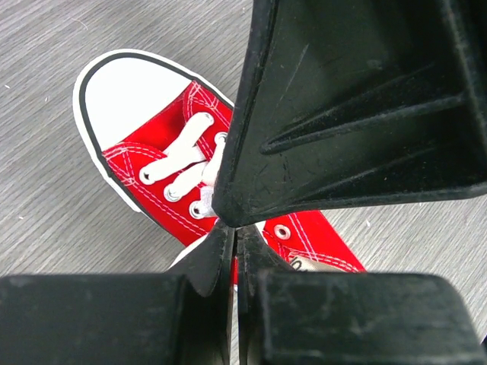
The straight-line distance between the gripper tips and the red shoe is 80 millimeters.
